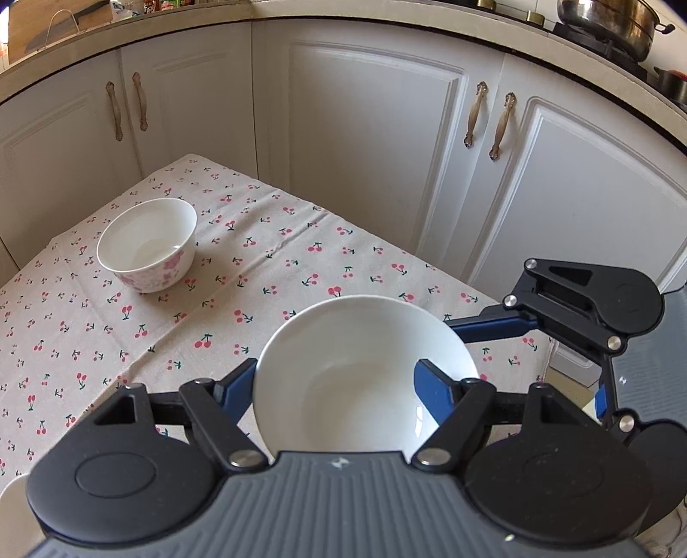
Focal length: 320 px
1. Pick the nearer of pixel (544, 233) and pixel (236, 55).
pixel (544, 233)
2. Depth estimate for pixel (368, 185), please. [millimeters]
784
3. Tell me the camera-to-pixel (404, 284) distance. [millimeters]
313
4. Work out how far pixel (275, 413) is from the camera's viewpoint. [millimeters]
139
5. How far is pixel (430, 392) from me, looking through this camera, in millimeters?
126
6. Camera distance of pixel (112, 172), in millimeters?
554
